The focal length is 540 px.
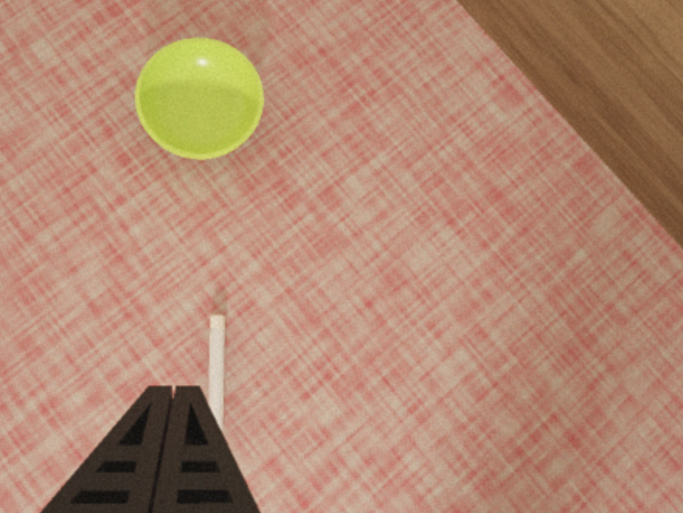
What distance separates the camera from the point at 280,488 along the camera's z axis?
0.36m

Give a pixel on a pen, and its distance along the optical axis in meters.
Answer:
[216, 367], 0.351 meters

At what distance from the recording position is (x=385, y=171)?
0.41 m

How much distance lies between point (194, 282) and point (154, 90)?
5.48 inches

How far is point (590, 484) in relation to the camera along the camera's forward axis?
41.2 cm

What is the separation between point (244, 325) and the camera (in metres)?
0.37

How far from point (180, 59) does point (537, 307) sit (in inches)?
12.25

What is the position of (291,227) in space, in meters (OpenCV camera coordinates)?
(-0.038, -0.021, 0.390)

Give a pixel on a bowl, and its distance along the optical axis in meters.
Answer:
(199, 98), 0.384 meters

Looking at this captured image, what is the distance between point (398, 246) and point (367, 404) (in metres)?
0.11

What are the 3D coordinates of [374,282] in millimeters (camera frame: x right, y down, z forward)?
(21, 18, 398)

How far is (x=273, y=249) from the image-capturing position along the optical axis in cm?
38.4

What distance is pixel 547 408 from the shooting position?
0.41m

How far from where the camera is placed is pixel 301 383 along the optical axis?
0.37 metres

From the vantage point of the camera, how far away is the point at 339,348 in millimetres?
384
